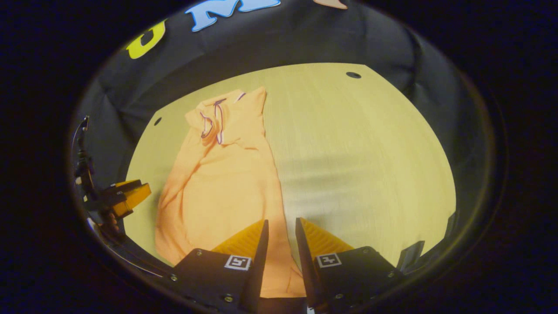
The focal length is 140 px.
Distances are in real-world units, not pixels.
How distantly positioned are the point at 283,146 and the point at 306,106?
0.13m

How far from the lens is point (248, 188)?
211 mm

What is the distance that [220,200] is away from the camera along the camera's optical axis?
208 millimetres

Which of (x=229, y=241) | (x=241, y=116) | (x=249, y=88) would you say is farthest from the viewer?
(x=249, y=88)

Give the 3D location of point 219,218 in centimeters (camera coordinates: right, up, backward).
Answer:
(-9.5, -10.6, -19.2)

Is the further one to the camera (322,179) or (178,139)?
(178,139)

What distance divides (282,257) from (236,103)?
0.41 m

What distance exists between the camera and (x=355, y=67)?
379 millimetres

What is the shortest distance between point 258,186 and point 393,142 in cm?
25.9

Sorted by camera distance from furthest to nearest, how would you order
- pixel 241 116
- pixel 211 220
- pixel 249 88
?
pixel 249 88
pixel 241 116
pixel 211 220

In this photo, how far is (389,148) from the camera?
191 millimetres

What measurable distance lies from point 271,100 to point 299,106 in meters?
0.08

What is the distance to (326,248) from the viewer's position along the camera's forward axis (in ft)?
0.26

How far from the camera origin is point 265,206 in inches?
7.50

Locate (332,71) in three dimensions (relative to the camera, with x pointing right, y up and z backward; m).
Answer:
(0.191, 0.359, -0.373)

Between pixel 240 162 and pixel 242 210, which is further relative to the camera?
pixel 240 162

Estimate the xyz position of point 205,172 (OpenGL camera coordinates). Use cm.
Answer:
(-14.3, -2.6, -24.4)

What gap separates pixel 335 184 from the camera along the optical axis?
7.32 inches

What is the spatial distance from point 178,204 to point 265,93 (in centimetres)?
36.9

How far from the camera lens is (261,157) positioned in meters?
0.23

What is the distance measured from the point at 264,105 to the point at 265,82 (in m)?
0.16

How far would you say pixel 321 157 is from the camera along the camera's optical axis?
21.2cm
